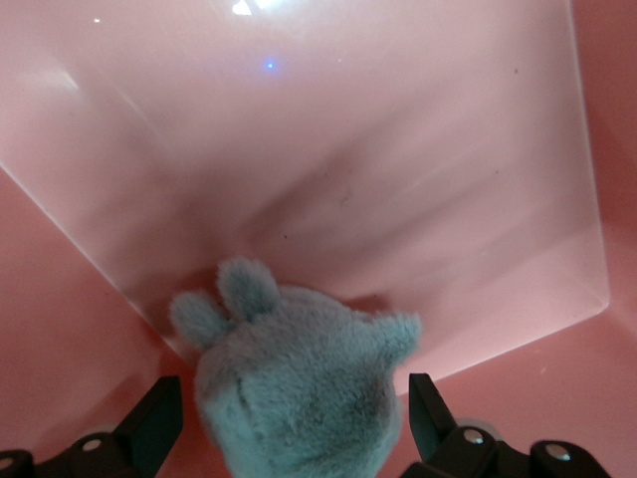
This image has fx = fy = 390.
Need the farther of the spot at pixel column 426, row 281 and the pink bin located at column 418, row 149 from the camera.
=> The spot at pixel column 426, row 281, it's more distant.
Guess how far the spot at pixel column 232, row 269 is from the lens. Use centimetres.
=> Its depth is about 15.6 centimetres.
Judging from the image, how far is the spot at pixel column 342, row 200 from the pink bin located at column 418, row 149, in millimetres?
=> 37 millimetres or so.
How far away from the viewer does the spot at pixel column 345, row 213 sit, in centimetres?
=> Its depth is about 16.9 centimetres.
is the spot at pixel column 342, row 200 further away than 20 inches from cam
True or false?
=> false
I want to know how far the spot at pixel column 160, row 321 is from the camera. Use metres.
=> 0.190 metres.
